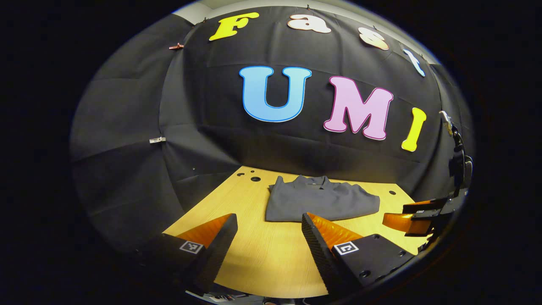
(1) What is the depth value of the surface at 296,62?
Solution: Approximately 0.466 m.
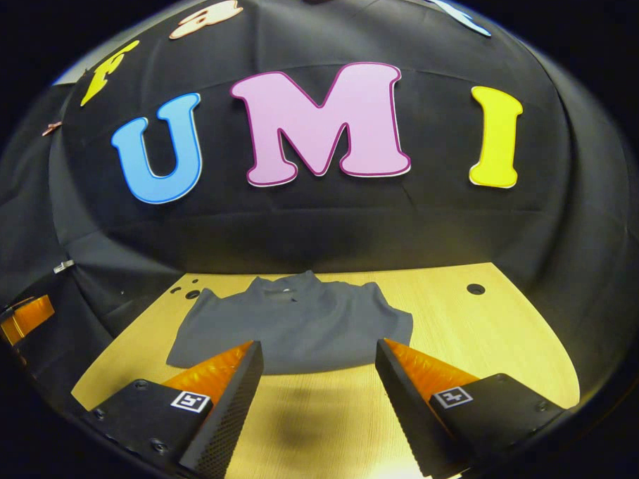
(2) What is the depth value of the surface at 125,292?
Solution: Approximately 0.701 m.
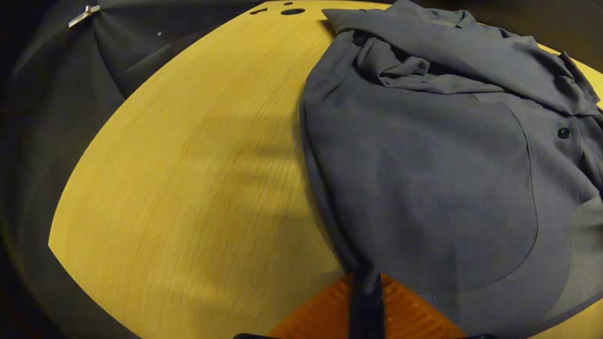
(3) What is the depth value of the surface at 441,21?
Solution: Approximately 0.362 m.
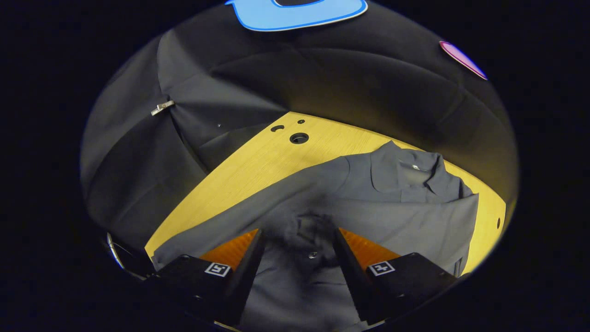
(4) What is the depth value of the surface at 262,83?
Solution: Approximately 0.410 m.
